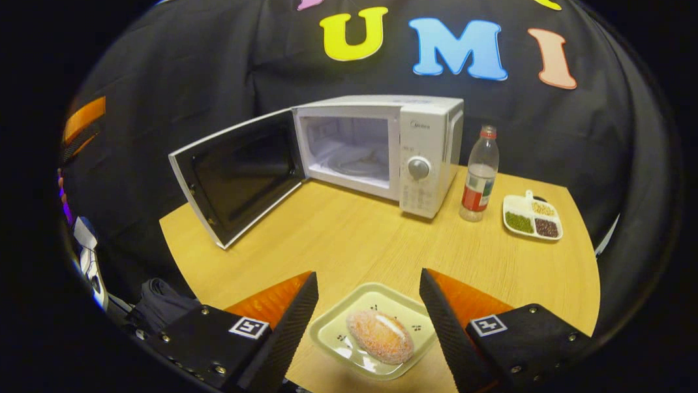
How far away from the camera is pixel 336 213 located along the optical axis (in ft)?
1.54

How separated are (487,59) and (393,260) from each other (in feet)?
2.53

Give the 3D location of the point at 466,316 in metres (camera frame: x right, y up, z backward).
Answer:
(0.055, -0.068, -0.075)

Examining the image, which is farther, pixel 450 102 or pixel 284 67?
pixel 284 67

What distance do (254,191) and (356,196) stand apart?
0.813ft

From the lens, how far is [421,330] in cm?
21.8

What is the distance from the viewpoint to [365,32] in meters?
0.58

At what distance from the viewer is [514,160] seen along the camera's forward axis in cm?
59.3

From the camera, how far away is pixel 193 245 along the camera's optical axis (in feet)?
1.31

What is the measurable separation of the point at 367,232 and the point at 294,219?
17.0 centimetres

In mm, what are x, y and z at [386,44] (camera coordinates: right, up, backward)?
(125, 646, -584)

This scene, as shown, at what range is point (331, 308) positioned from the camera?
0.25m

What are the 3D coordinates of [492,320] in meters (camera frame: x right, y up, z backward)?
(0.060, -0.063, -0.060)

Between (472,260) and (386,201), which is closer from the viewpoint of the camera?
(472,260)

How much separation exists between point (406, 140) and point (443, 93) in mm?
461

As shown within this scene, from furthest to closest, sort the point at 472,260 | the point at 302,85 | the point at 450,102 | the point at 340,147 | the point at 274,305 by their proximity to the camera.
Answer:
the point at 302,85
the point at 340,147
the point at 450,102
the point at 472,260
the point at 274,305

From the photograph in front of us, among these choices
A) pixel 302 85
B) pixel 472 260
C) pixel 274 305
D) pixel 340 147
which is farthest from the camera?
pixel 302 85

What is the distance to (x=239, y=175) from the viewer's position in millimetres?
397

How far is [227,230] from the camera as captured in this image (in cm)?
38.2

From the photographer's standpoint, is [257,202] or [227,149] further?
[257,202]

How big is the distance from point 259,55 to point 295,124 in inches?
31.82

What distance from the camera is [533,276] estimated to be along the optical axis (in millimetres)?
237

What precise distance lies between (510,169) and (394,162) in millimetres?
547
